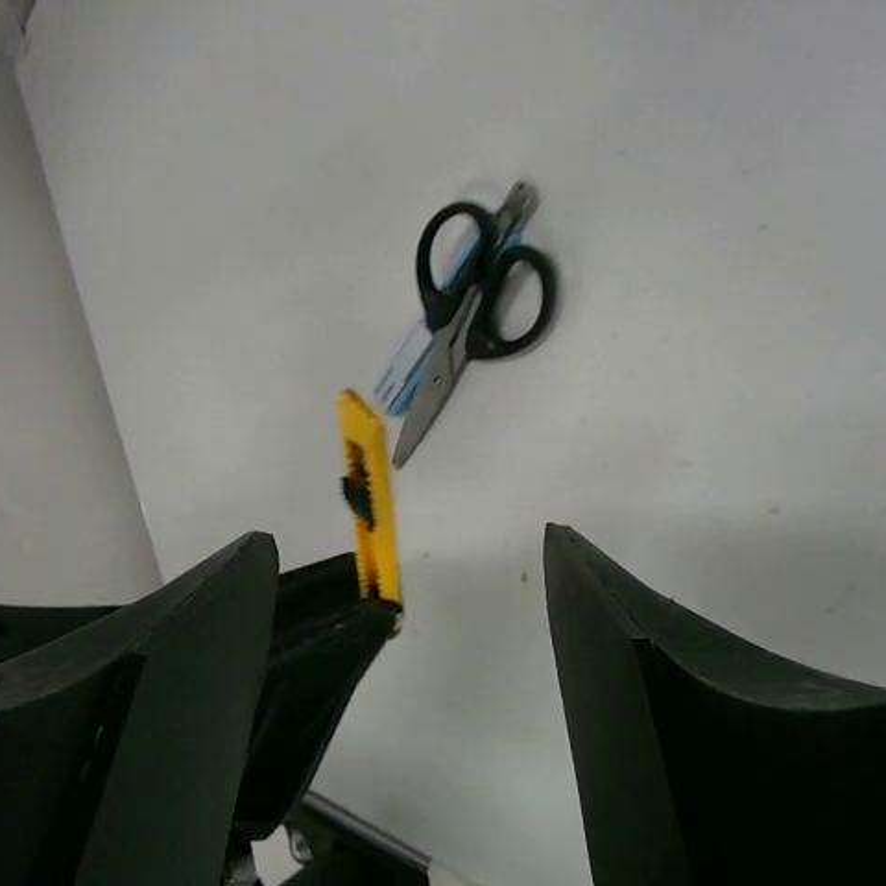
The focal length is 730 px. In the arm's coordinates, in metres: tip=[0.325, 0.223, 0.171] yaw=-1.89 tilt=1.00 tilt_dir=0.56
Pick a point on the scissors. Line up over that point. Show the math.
Scissors: at (462, 309)
Going straight down, the gripper lands at: (757, 417)
Offset right in the image ≈ -0.124 m
Offset up in the image ≈ 0.027 m
Image right, in the arm's axes = (cos(yaw), sin(yaw)) = (cos(-1.89), sin(-1.89)) = (-0.314, -0.949)
Image up, in the arm's axes = (-sin(yaw), cos(yaw)) = (0.949, -0.314)
Move = offset right × image right + offset up × image up = -0.124 × (-0.314, -0.949) + 0.027 × (0.949, -0.314) = (0.065, 0.109) m
Goal = tip + move = (0.325, 0.223) + (0.065, 0.109) = (0.390, 0.332) m
Distance to move = √(0.065² + 0.109²) = 0.127 m
Lined up already (within 0.02 m)? 0.127 ≥ 0.02, so no
